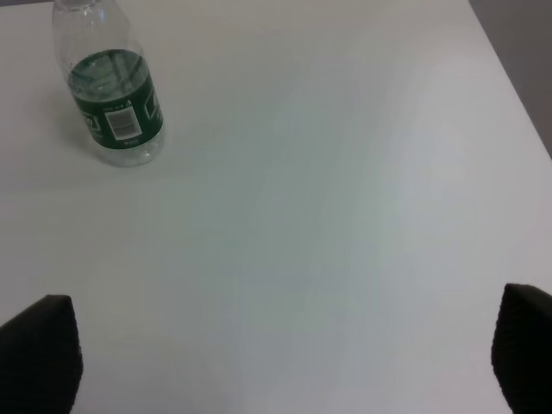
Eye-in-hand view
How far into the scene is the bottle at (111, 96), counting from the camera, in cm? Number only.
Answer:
37.4
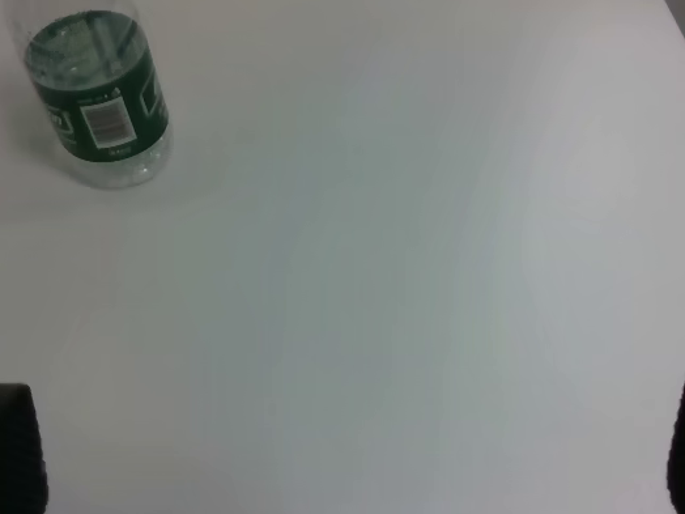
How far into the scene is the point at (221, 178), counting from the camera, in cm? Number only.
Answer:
44.3
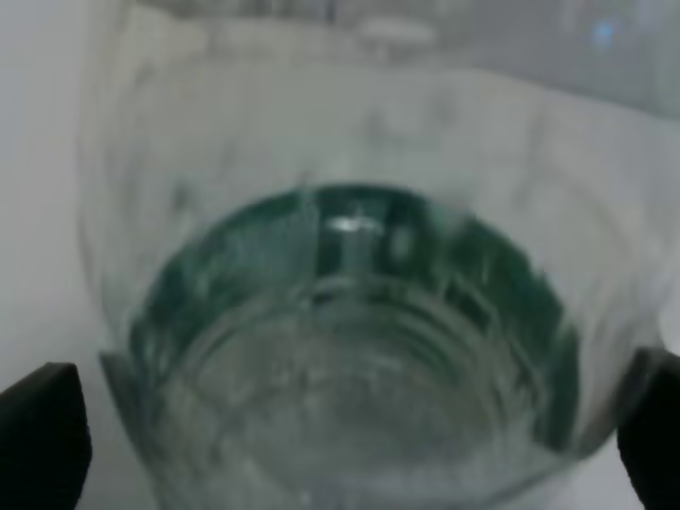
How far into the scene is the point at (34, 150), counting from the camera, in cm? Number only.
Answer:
21.4
